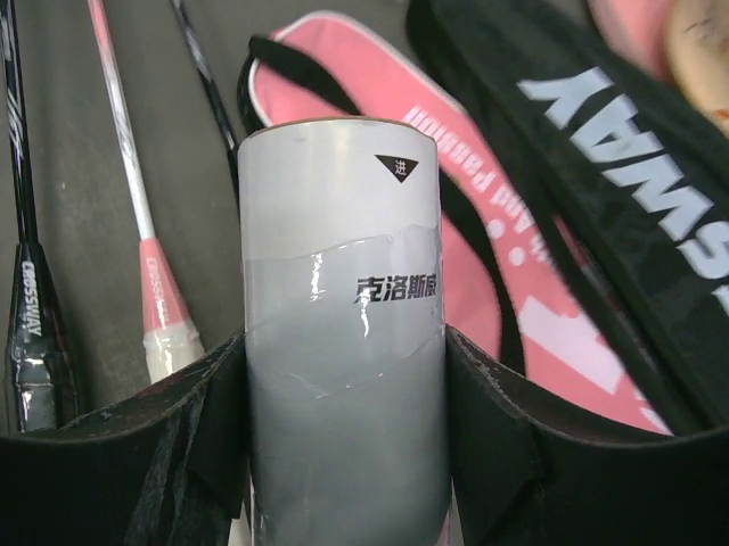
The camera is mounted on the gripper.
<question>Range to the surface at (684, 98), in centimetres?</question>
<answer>31.4 centimetres</answer>
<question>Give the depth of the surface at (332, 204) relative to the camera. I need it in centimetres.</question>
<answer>9.7 centimetres</answer>
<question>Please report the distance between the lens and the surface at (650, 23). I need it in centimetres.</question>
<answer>35.8 centimetres</answer>
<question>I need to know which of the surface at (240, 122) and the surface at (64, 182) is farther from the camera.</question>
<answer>The surface at (240, 122)</answer>
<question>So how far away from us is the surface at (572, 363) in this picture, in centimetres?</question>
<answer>27.7 centimetres</answer>
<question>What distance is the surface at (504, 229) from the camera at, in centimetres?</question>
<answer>27.4 centimetres</answer>
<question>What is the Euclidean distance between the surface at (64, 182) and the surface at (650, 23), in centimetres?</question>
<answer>43.5 centimetres</answer>
